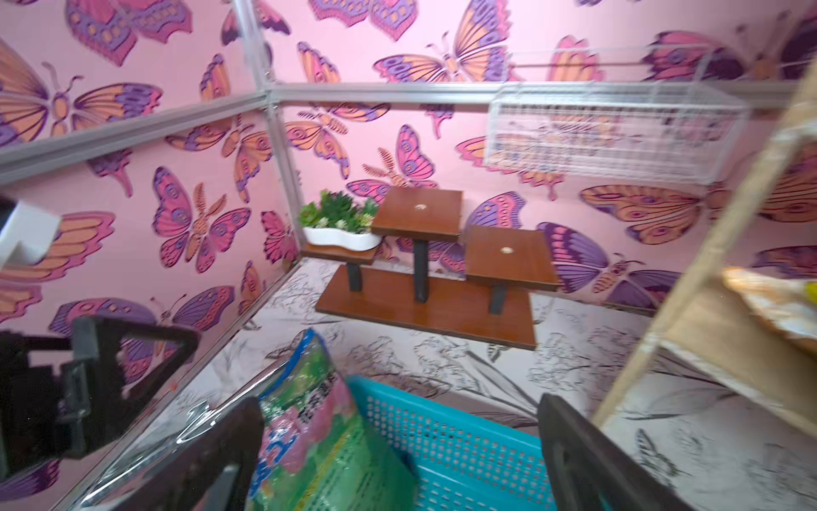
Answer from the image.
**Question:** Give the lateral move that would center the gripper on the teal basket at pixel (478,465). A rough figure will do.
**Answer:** right by 10cm

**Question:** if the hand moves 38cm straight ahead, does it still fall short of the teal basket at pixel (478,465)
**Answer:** no

